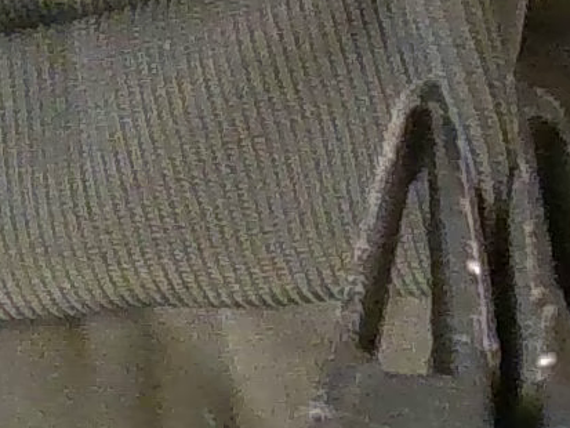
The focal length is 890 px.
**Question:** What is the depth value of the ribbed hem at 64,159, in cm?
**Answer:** 14.6 cm

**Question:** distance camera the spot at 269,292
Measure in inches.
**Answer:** 5.6 in

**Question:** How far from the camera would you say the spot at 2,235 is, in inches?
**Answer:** 5.9 in

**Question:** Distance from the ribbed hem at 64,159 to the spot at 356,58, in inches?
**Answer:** 2.0 in

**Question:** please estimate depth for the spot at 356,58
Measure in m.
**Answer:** 0.129 m

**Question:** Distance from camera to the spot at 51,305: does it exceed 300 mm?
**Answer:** nope

